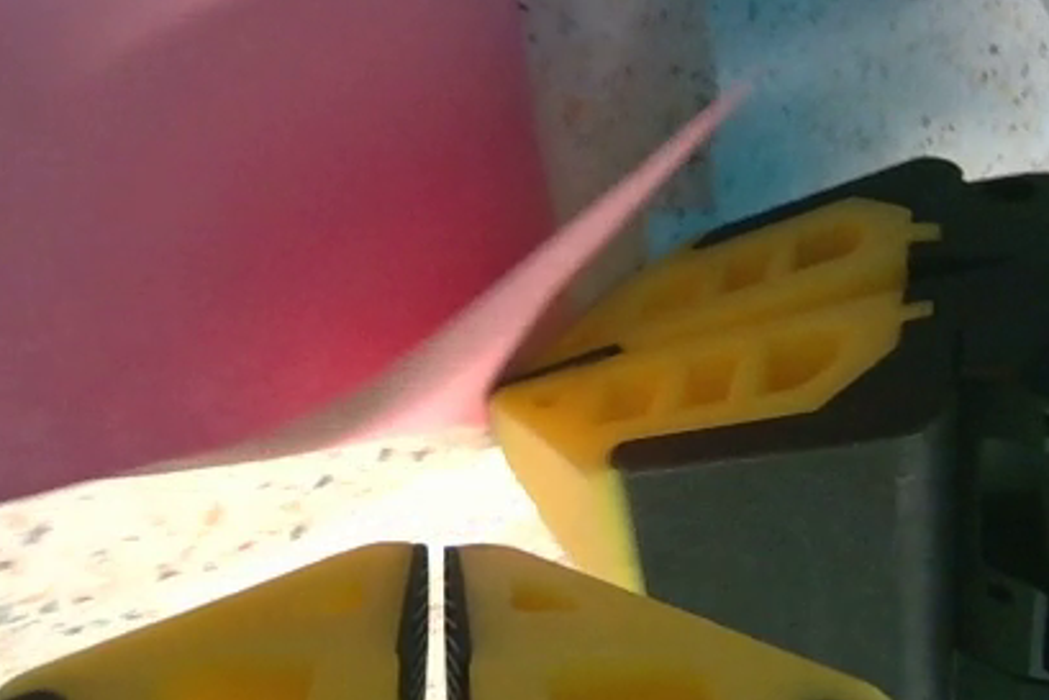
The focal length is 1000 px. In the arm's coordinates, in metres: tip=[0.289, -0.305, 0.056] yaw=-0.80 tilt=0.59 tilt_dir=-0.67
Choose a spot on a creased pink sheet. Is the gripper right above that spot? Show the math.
Creased pink sheet: pixel (67, 108)
Where the gripper would land: (246, 376)
Offset right in the picture ≈ -0.017 m
Offset up in the picture ≈ 0.039 m
Picture right, in the arm's axes = (cos(yaw), sin(yaw)) = (cos(-0.80), sin(-0.80)) = (0.697, -0.717)
Picture up, in the arm's axes = (-sin(yaw), cos(yaw)) = (0.717, 0.697)
Move = offset right × picture right + offset up × picture up = -0.017 × (0.697, -0.717) + 0.039 × (0.717, 0.697) = (0.016, 0.039) m
Goal = tip + move = (0.289, -0.305) + (0.016, 0.039) = (0.305, -0.266) m
Distance to move = √(0.016² + 0.039²) = 0.042 m
Lined up (within 0.02 m)? 0.042 ≥ 0.02, so no
